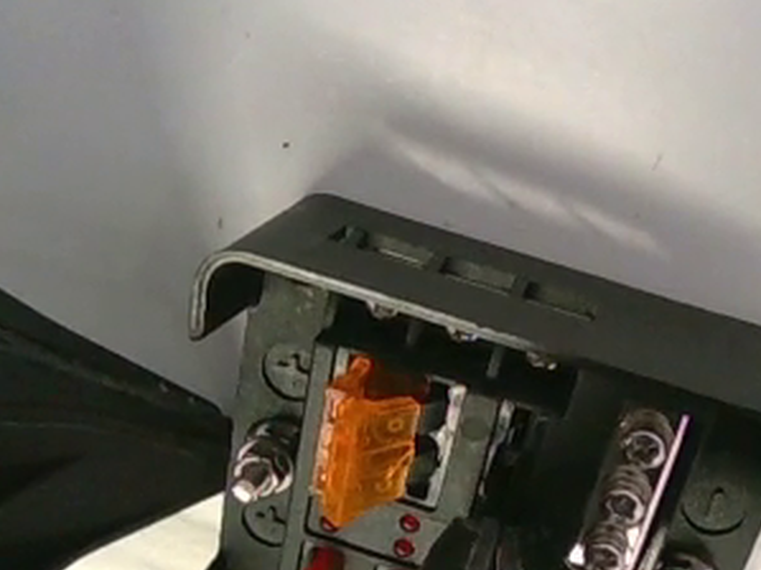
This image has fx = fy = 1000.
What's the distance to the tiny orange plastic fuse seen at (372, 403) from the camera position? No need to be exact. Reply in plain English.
Roughly 133 mm from the viewpoint.
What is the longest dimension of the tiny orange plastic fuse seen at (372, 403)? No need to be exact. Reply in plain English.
Around 21 mm, longest side.
